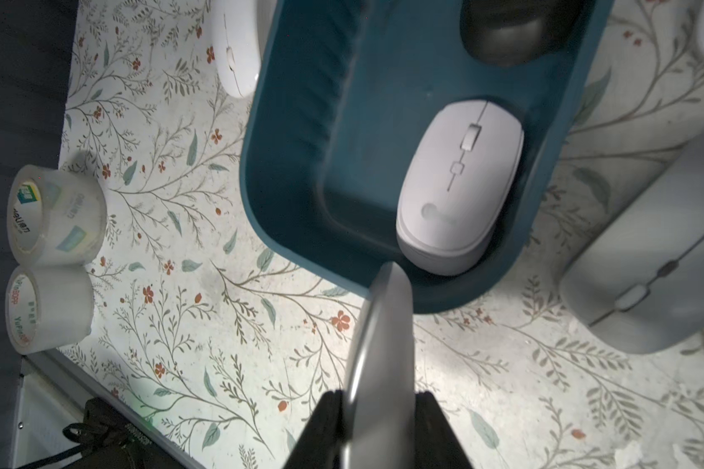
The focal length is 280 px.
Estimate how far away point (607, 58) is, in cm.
15.6
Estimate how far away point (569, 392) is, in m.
0.162
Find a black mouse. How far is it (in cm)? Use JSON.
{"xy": [508, 30], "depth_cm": 14.8}
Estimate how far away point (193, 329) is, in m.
0.283
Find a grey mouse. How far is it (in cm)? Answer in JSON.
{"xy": [701, 241], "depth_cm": 12.2}
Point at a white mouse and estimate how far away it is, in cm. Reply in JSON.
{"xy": [464, 164], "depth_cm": 15.3}
